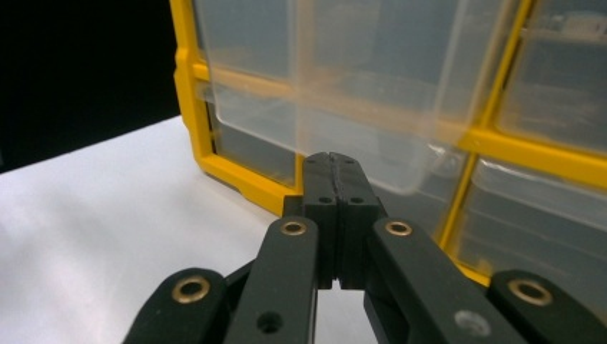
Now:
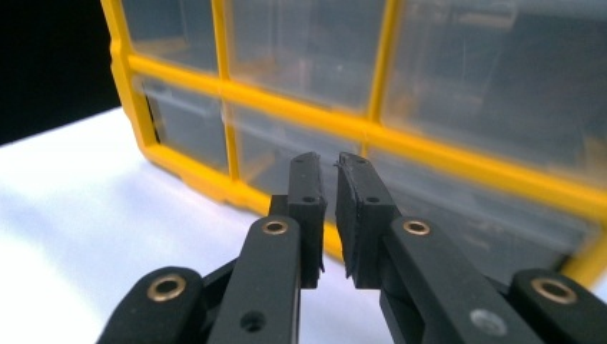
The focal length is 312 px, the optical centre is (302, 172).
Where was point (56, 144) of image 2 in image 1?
[111, 152]
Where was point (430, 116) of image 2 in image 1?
[565, 121]
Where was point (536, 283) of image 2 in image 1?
on the gripper
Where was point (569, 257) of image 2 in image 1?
out of view
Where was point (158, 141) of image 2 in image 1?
[214, 151]
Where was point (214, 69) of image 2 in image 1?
[285, 76]
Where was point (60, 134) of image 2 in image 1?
[115, 143]
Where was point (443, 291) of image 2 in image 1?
on the gripper
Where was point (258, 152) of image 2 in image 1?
hidden
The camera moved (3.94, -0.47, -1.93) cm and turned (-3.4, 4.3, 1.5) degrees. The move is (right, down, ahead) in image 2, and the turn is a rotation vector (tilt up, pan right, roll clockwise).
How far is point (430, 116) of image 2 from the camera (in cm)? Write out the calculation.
Match in image 1: (565, 121)
Lens distortion: small
Corrected for the turn = (565, 121) rotated by (3.4, -4.3, -1.5) degrees = (528, 99)
Disparity in x = 528 - 430 = 98 px
Pixels from centre = 528 - 302 = 226 px
Depth = (focal length * move right - pixels from centre * move ahead) / disparity = (312 * 3.94 - 226 * (-1.93)) / 98 = (1229.28 - (-436.18)) / 98 = 1665.46 / 98 = 17.0 cm
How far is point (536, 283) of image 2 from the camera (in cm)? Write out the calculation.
Match in image 1: it moves with the camera, so can't triangulate
Depth by eye: about 5.9 cm
